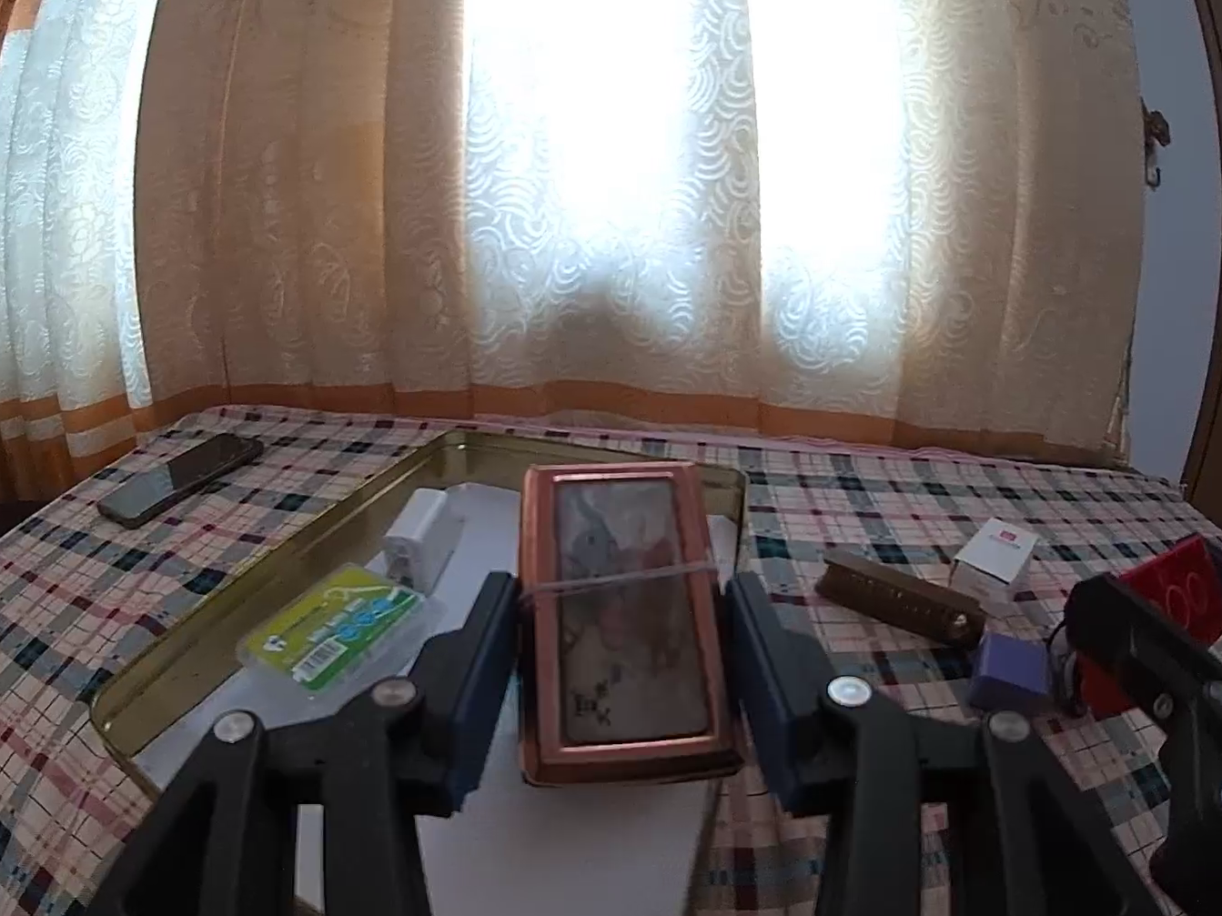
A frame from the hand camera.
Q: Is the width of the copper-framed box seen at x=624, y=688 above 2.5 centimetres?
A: Yes.
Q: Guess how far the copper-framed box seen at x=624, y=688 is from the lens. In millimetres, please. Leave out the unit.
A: 98
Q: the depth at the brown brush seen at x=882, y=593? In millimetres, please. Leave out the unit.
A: 264
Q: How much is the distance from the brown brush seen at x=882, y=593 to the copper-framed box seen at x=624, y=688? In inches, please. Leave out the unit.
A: 8.5
